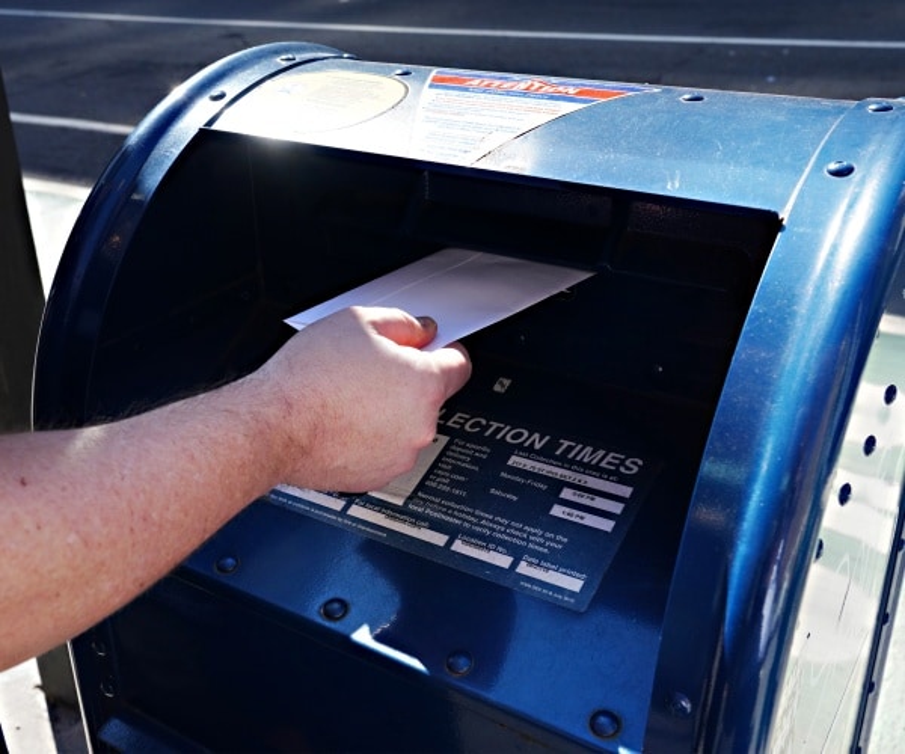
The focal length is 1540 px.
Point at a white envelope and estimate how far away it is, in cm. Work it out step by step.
Location: (456, 291)
Endpoints: (287, 321), (592, 273)
Span in the image = sqrt((592 - 287)^2 + (321 - 273)^2) = 309 px
Physical span ≈ 19.9 cm
Depth = focal length * physical span / span in the image = 1540 * 19.9 / 309 = 99.2 cm
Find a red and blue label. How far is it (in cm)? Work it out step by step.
Location: (531, 86)
Endpoints: (432, 80), (652, 89)
Span in the image = sqrt((652 - 432)^2 + (89 - 80)^2) = 220 px
Physical span ≈ 14.7 cm
Depth = focal length * physical span / span in the image = 1540 * 14.7 / 220 = 102.9 cm
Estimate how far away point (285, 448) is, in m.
0.84
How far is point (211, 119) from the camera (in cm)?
101.2
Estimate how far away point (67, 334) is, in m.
1.00
